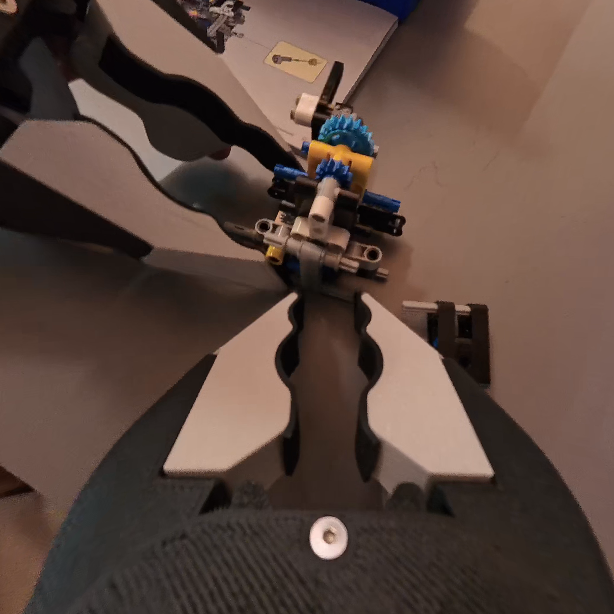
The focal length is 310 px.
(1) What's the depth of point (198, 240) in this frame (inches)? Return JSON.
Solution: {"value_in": 4.8}
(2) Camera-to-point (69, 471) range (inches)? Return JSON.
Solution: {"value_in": 5.4}
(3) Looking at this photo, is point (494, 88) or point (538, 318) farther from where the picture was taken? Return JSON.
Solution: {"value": "point (494, 88)"}
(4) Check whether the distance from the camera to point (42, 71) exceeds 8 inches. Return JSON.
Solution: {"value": false}
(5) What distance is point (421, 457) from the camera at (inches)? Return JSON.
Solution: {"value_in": 2.5}
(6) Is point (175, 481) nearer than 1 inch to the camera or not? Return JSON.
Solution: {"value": false}
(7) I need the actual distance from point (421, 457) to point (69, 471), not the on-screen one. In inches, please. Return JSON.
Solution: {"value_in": 5.9}
